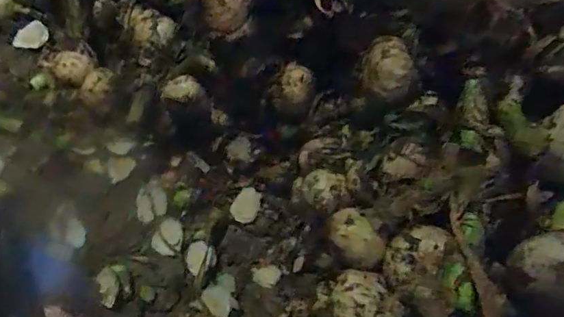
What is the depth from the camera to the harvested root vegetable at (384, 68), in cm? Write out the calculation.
Opposite edges: (388, 35), (388, 102)
Physical size across the view ≈ 4.8 cm
Size in the image = 102 - 35 = 67 px
Focal length ≈ 490 px
Depth = focal length × physical size / size in the image = 490 × 4.8 / 67 = 35.1 cm
